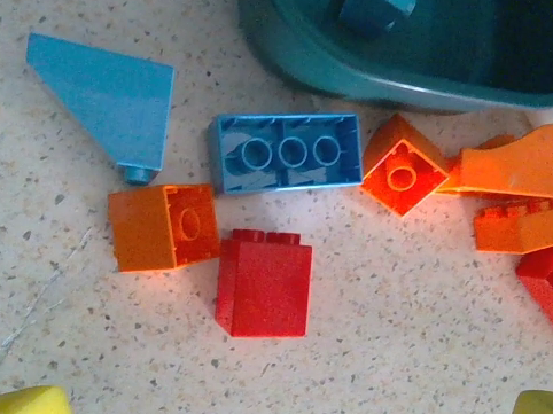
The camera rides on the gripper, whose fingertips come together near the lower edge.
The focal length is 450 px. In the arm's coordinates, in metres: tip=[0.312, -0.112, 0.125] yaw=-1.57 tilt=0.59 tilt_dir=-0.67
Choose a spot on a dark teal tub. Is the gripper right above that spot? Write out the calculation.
Dark teal tub: pixel (398, 71)
Going straight down, the gripper lands at: (193, 319)
Offset right in the image ≈ 0.059 m
Offset up in the image ≈ 0.094 m
Image right, in the arm's axes = (cos(yaw), sin(yaw)) = (cos(-1.57), sin(-1.57)) = (0.001, -1.000)
Image up, in the arm's axes = (-sin(yaw), cos(yaw)) = (1.000, 0.001)
Move = offset right × image right + offset up × image up = 0.059 × (0.001, -1.000) + 0.094 × (1.000, 0.001) = (0.094, -0.059) m
Target = tip + move = (0.312, -0.112) + (0.094, -0.059) = (0.406, -0.171) m
Distance to move = √(0.094² + (-0.059)²) = 0.111 m
Lined up (within 0.02 m)? 0.111 ≥ 0.02, so no
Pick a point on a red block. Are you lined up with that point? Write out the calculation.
Red block: pixel (264, 281)
Going straight down, the gripper lands at: (193, 319)
Offset right in the image ≈ 0.022 m
Offset up in the image ≈ 0.019 m
Image right, in the arm's axes = (cos(yaw), sin(yaw)) = (cos(-1.57), sin(-1.57)) = (0.001, -1.000)
Image up, in the arm's axes = (-sin(yaw), cos(yaw)) = (1.000, 0.001)
Move = offset right × image right + offset up × image up = 0.022 × (0.001, -1.000) + 0.019 × (1.000, 0.001) = (0.019, -0.022) m
Target = tip + move = (0.312, -0.112) + (0.019, -0.022) = (0.331, -0.134) m
Distance to move = √(0.019² + (-0.022)²) = 0.029 m
Lined up (within 0.02 m)? 0.029 ≥ 0.02, so no
